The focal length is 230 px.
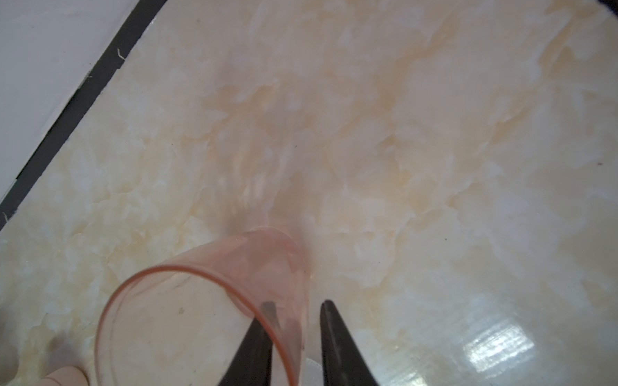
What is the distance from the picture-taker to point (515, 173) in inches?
4.78

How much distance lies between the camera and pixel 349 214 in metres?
0.139

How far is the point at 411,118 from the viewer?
128mm

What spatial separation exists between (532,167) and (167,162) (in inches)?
8.48

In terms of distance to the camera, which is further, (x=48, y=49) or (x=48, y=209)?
(x=48, y=209)

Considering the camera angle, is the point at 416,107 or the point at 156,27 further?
the point at 156,27

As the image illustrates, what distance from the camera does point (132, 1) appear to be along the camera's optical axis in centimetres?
16.7

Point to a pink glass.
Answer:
(195,308)

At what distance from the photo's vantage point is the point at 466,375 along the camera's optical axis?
0.134 metres

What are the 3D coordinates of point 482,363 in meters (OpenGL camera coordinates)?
(0.091, -0.084, -0.132)

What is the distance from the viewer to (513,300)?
4.99 inches

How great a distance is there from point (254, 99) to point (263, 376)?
132 millimetres

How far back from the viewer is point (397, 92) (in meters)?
0.128

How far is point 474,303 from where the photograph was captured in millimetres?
130

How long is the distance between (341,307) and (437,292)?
0.053m

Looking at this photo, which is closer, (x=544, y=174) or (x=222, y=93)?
(x=544, y=174)

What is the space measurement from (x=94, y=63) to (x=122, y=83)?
57 millimetres

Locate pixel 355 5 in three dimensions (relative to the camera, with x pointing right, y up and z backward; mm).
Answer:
(26, 99, -128)
